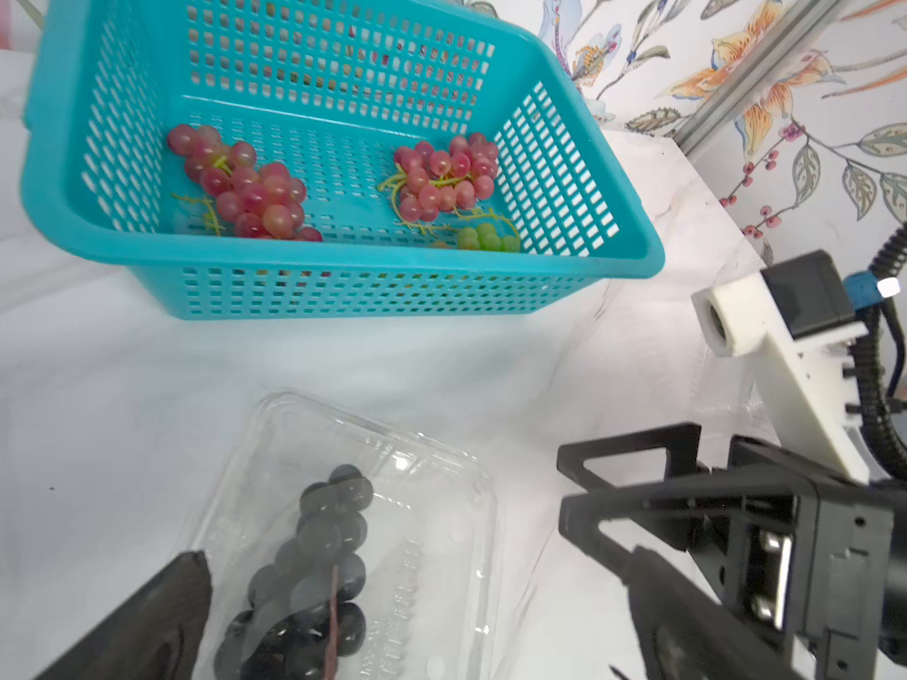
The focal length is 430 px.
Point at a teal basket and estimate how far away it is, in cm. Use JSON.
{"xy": [330, 66], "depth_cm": 35.6}
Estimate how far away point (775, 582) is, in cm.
13.8
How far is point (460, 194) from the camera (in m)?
0.364
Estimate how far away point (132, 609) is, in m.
0.074
